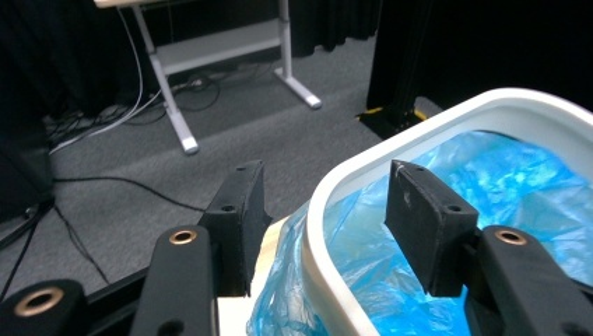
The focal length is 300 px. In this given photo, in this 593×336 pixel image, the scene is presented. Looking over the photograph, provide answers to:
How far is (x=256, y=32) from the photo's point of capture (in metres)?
1.74

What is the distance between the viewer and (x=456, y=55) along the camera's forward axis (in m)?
1.31

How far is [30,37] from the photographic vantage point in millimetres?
1427

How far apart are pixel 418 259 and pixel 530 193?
13.9 centimetres

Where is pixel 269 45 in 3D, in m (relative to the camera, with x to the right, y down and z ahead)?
(-0.171, -0.746, 1.831)

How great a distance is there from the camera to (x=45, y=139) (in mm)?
1547

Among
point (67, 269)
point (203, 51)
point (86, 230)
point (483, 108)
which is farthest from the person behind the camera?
point (203, 51)

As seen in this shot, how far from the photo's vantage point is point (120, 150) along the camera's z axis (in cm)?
155.6

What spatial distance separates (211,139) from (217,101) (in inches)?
13.93

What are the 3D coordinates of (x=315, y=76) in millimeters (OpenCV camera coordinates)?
(121, -623, 2044)

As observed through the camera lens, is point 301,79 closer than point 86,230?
No

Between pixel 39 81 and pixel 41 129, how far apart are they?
0.24m

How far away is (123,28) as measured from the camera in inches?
60.36

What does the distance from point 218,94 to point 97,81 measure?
25.91 inches

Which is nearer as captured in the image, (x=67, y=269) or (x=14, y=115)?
(x=67, y=269)

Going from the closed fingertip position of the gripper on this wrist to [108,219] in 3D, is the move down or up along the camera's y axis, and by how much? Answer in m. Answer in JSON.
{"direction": "down", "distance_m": 0.203}

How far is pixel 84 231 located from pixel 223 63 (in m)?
1.31

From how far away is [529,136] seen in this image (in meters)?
0.19

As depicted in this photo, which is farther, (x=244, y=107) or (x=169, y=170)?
(x=244, y=107)

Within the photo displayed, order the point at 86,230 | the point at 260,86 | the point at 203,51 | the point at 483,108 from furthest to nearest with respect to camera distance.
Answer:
the point at 260,86
the point at 203,51
the point at 86,230
the point at 483,108

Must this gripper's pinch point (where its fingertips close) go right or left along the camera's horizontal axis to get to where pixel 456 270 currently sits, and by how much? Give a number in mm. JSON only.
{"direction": "right", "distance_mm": 30}

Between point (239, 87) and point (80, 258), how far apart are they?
1.27 meters

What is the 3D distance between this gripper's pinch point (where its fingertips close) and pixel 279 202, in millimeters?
1210

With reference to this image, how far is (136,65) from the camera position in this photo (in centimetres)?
165.1

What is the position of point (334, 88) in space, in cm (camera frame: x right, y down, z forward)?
(23.9, -50.9, 193.3)

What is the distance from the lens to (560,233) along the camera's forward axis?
16.9 cm

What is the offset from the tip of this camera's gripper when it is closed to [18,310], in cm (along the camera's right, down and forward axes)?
(-5.5, 1.6, -6.4)
